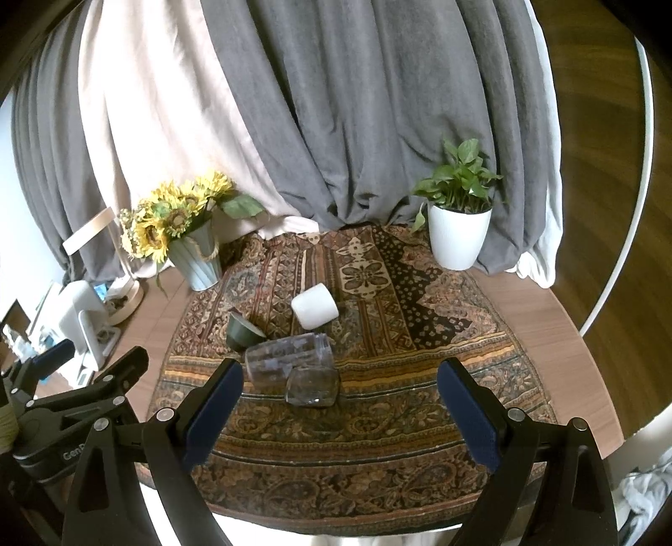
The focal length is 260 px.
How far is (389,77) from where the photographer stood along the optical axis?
1.326 ft

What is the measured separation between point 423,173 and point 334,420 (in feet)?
1.877

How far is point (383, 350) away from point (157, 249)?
47.6 centimetres

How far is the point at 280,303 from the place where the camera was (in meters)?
0.520

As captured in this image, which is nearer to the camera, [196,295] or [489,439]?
[489,439]

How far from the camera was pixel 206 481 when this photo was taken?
0.248 m

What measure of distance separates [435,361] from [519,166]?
379mm

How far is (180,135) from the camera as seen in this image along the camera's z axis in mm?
453

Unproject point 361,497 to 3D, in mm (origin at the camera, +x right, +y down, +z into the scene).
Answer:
(27, 250, 233)

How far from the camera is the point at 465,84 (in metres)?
0.325

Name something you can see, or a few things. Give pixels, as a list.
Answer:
- short clear glass (313, 386)

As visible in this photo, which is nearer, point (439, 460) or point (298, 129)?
point (439, 460)

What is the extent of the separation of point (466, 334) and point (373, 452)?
249mm

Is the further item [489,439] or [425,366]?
[425,366]

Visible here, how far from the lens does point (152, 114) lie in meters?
0.398

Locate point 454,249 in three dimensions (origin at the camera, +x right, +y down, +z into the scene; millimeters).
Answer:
(240, -79, 500)

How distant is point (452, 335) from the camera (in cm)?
40.6

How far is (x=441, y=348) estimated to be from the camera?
1.281 feet
